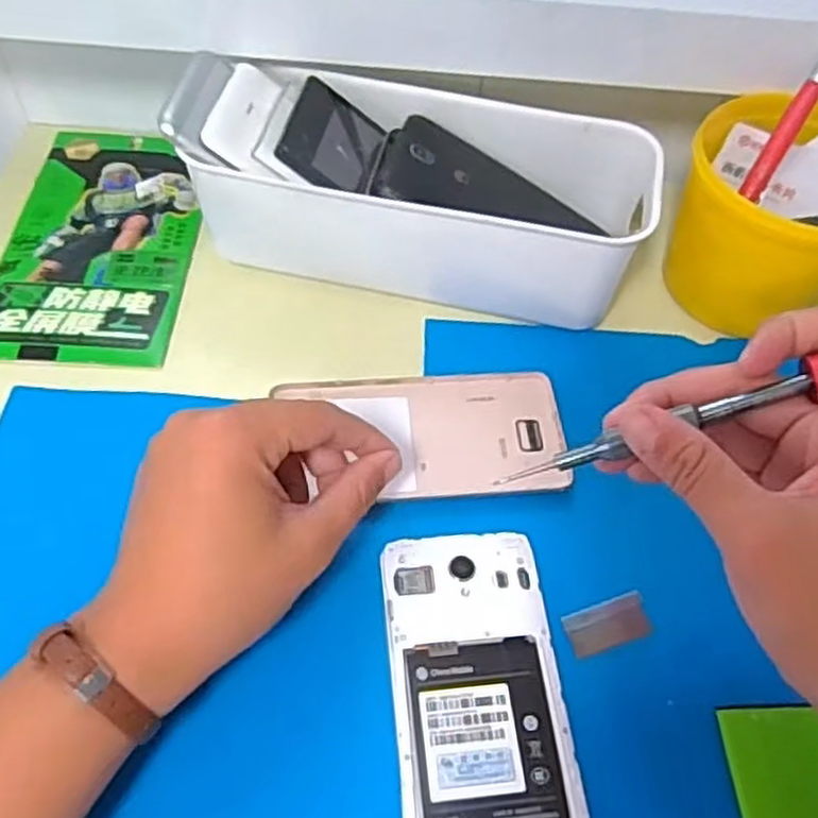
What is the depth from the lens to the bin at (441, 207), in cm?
44.0
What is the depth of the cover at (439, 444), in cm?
39.6
